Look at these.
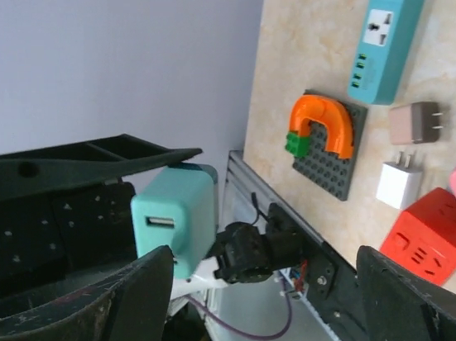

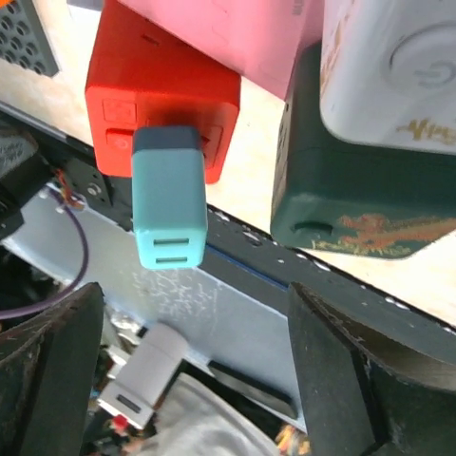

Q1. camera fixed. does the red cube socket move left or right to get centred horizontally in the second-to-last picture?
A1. Left

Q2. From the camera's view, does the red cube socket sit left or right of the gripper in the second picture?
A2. Left

